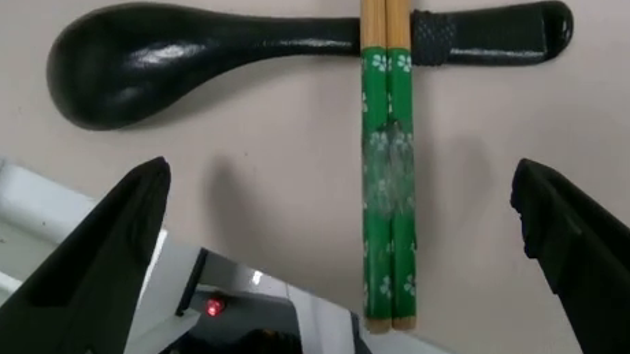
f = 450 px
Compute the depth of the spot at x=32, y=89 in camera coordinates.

6.1 in

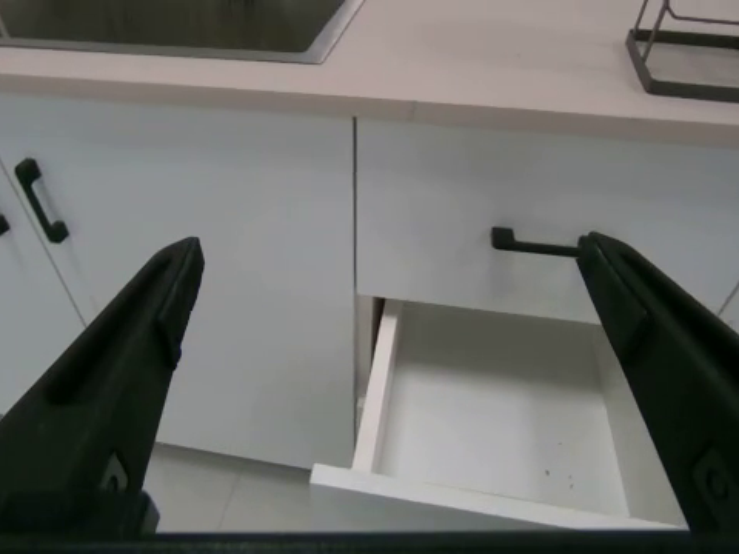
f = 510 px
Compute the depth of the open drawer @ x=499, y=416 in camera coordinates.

25.8 in

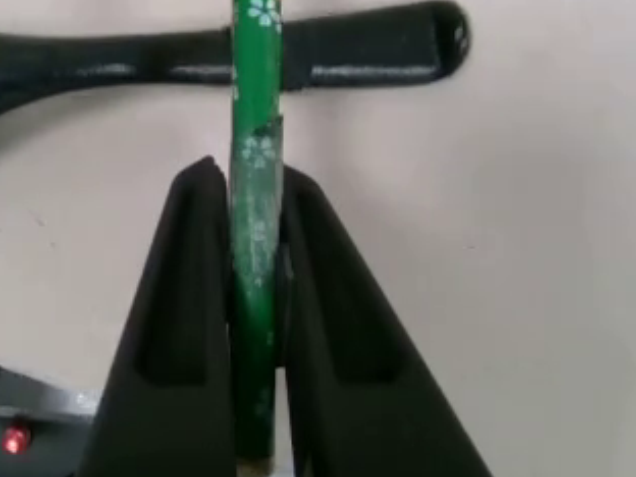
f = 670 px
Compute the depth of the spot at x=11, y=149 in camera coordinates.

5.7 in

